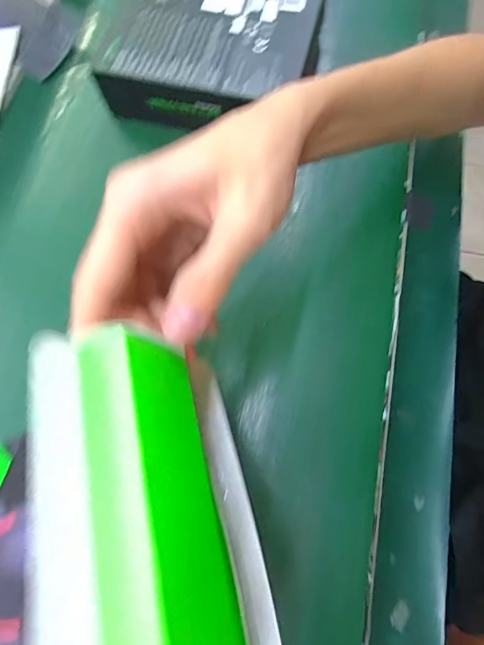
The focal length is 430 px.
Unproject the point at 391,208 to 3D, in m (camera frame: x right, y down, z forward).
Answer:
(0.142, -0.108, 0.384)

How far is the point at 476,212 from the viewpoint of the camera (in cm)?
103.6

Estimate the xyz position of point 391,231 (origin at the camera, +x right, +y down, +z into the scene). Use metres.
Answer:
(0.140, -0.085, 0.379)

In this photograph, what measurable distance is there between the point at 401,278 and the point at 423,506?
7.07 inches

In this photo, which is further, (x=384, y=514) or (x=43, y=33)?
(x=43, y=33)

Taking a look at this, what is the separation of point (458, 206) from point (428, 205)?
26 mm

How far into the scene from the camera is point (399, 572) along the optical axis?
11.72 inches

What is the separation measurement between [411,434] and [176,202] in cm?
25.6

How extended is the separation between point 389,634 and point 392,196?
1.125ft

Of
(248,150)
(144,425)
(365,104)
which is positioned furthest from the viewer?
(365,104)

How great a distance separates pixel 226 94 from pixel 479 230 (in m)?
0.958

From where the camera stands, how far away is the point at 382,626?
0.950 ft

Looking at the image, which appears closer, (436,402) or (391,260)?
(436,402)

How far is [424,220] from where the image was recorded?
1.231ft

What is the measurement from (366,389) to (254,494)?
12.8cm

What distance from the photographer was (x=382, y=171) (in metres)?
0.389

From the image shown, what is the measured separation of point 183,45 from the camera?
367 millimetres

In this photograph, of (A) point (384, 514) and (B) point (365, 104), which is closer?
(B) point (365, 104)

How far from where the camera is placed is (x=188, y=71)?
0.361 meters

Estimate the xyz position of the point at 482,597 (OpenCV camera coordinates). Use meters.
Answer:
(0.233, 0.263, 0.407)

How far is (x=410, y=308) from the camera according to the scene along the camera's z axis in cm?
34.7

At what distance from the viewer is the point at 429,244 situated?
36.9cm

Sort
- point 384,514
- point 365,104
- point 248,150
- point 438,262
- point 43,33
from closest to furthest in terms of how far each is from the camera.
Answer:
point 248,150
point 365,104
point 384,514
point 438,262
point 43,33
